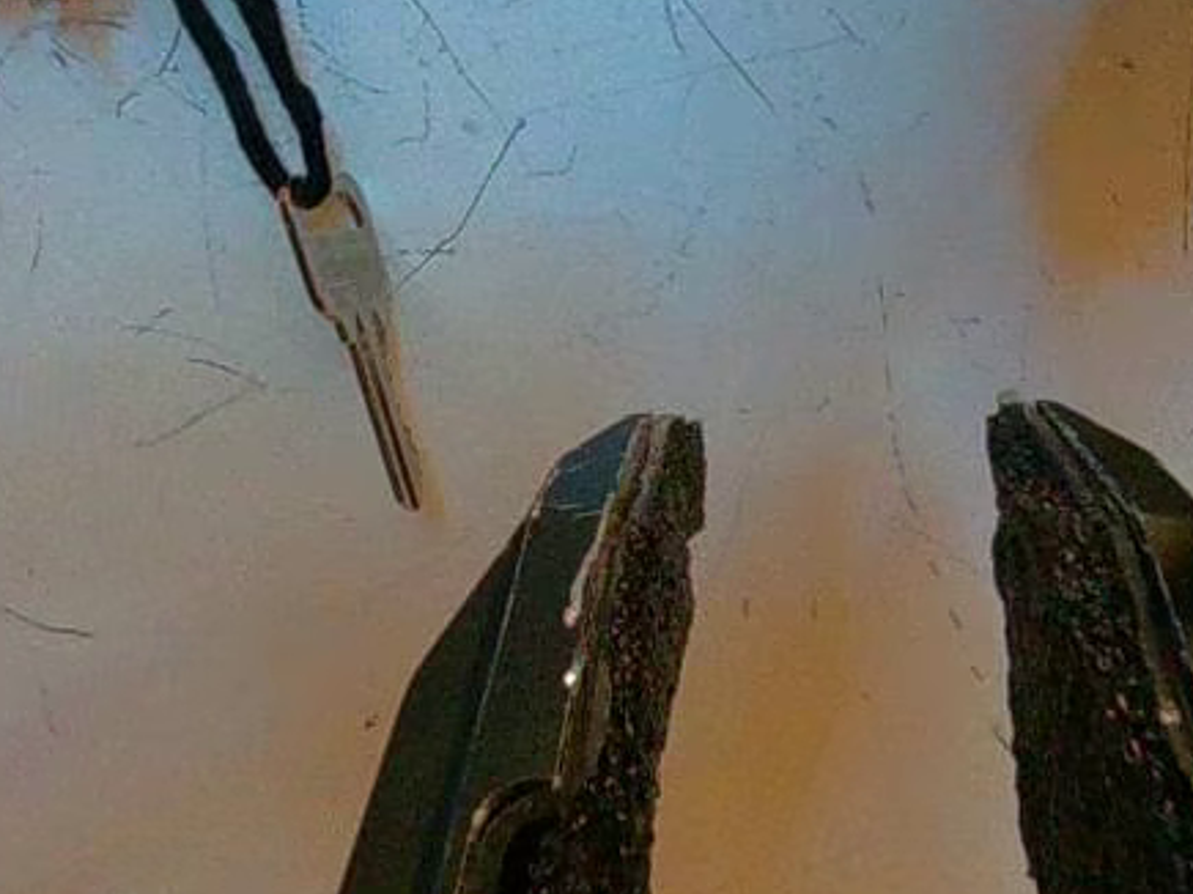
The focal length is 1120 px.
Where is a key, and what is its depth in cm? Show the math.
Position in the image: (338, 253)
Edge pixels: (322, 206), (418, 495)
Apparent size = √((418 − 322)² + (495 − 206)²) = 305 px
Actual size ≈ 3.7 cm
Distance from the camera = focal length × actual size ÷ apparent size = 1120 × 3.7 ÷ 305 = 13.6 cm
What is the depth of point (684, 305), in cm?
14.3
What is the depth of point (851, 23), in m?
0.143
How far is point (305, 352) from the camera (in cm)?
13.5
